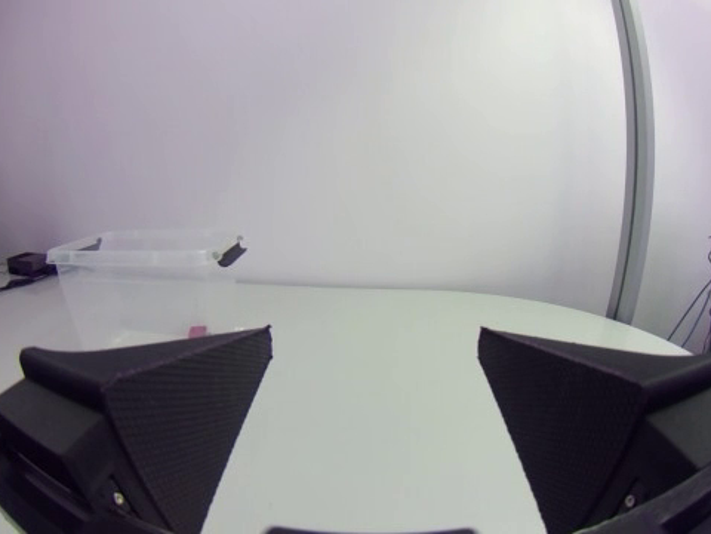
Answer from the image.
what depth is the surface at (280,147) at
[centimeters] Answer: Maybe 73.5 cm.
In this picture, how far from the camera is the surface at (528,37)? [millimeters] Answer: Approximately 611 mm.
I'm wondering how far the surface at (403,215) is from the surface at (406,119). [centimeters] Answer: That's roughly 22.3 cm.
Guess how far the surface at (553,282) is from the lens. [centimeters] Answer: 78.9 cm.
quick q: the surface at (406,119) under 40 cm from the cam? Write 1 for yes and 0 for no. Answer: 0
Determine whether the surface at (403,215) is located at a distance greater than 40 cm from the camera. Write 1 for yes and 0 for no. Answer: 1
